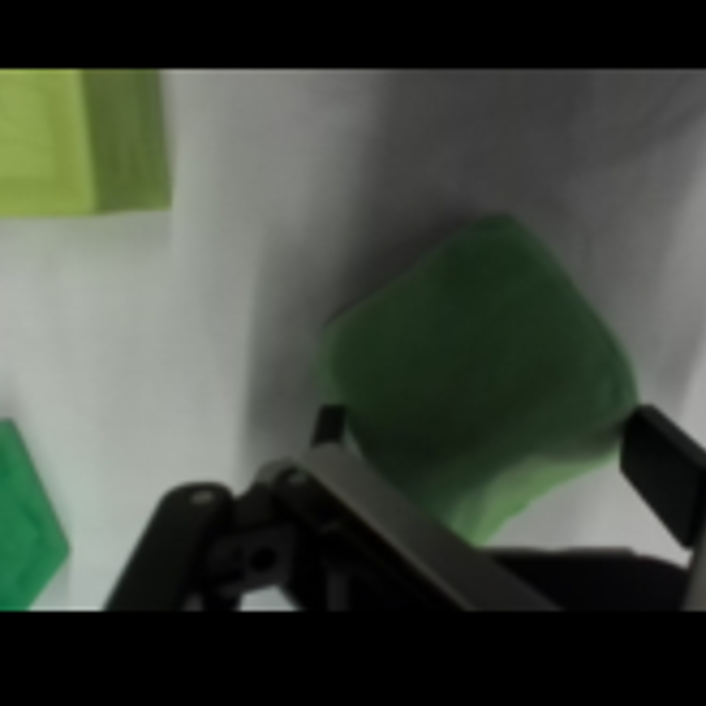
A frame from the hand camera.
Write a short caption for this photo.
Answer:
A black robot gripper surrounds a dark green block on a pale surface, with two other greenish objects at the left edge.
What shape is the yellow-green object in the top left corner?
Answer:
It looks like a box or block with straight edges, partly cut off by the frame.
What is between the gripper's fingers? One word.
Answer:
Block
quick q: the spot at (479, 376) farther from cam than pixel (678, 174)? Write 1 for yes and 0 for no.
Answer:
0
